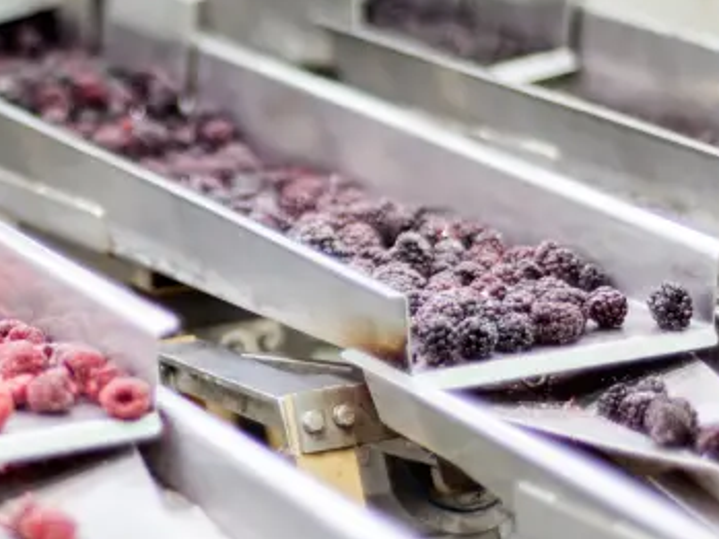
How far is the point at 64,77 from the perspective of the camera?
11.4 ft

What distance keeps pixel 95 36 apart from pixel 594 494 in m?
1.92

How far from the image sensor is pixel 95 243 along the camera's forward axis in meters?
3.00

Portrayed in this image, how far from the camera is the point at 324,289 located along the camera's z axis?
2.53m

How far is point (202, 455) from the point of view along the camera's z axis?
2.18 meters

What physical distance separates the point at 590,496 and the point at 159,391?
18.4 inches

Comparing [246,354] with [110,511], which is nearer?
[110,511]

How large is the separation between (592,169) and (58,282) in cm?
110

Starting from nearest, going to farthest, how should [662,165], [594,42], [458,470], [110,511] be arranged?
[110,511] → [458,470] → [662,165] → [594,42]

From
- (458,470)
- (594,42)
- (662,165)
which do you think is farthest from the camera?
(594,42)

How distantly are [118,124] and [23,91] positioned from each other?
0.19 meters

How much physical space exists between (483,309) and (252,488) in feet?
1.60

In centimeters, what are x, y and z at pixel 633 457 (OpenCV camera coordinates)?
(28, 19, 230)

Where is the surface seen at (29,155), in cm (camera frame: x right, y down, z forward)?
(-46, -16, 311)

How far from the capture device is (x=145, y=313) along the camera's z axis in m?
2.30

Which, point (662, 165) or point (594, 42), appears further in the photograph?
point (594, 42)

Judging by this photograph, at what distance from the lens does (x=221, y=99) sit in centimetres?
345

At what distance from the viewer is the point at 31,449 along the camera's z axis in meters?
2.17

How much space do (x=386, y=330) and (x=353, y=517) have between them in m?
0.46

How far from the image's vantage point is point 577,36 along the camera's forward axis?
151 inches

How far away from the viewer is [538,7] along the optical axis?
12.9 ft

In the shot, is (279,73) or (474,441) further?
(279,73)

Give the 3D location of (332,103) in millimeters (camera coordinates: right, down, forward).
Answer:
(-38, -236, 3204)
